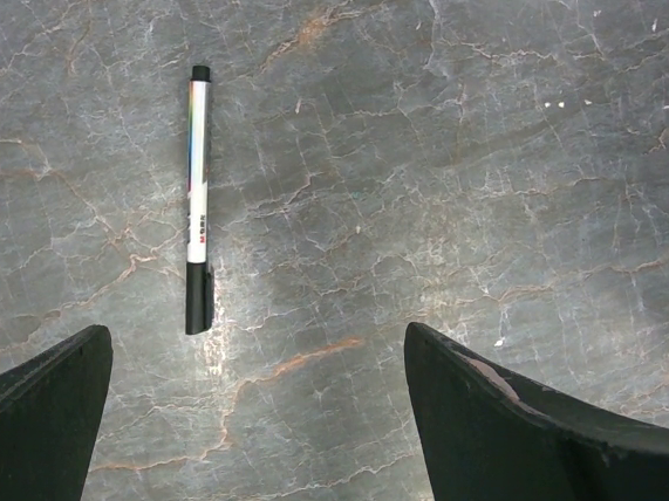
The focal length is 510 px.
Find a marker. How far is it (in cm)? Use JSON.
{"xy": [198, 201], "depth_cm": 26.5}
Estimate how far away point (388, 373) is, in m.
0.296
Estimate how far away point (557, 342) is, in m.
0.290
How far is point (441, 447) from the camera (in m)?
0.119
